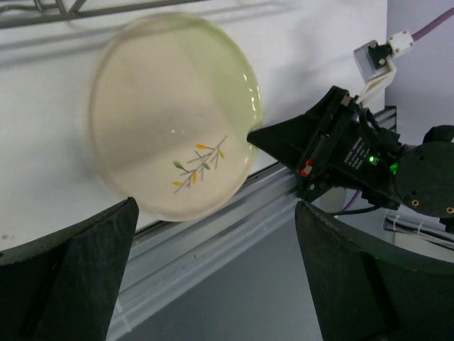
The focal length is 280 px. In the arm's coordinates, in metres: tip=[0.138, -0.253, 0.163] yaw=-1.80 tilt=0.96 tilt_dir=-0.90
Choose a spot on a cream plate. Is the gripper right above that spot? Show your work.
Cream plate: pixel (175, 108)
Where the gripper would land: (114, 168)
Error right in the picture ~ 0.063 m
Error up in the picture ~ 0.058 m
Picture right, in the arm's axes = (cos(yaw), sin(yaw)) = (cos(-1.80), sin(-1.80)) = (-0.227, -0.974)
Picture up, in the arm's axes = (-sin(yaw), cos(yaw)) = (0.974, -0.227)
Move = error right * picture right + error up * picture up = 0.063 * (-0.227, -0.974) + 0.058 * (0.974, -0.227) = (0.042, -0.075) m
New position = tip + move = (0.138, -0.253) + (0.042, -0.075) = (0.180, -0.328) m
Distance to move = sqrt(0.042**2 + (-0.075)**2) = 0.086 m
Lined up (within 0.02 m)? 0.086 >= 0.02, so no
